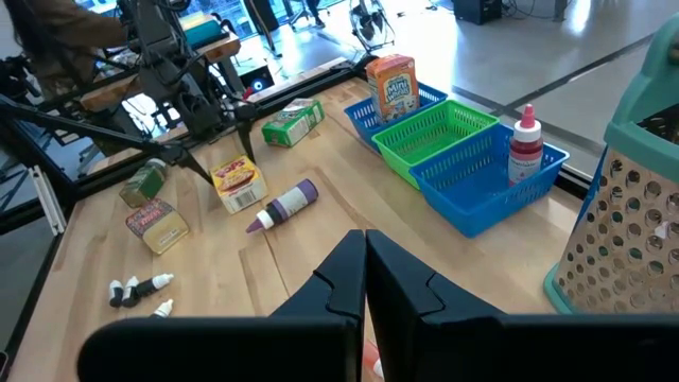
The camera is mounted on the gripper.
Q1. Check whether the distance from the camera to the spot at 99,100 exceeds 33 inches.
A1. yes

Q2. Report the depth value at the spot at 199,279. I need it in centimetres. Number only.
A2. 47.6

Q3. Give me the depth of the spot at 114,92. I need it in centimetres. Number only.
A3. 152.6

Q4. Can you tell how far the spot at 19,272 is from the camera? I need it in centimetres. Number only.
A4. 62.0

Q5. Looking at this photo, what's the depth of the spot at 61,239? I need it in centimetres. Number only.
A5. 65.5

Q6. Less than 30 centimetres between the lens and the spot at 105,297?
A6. no

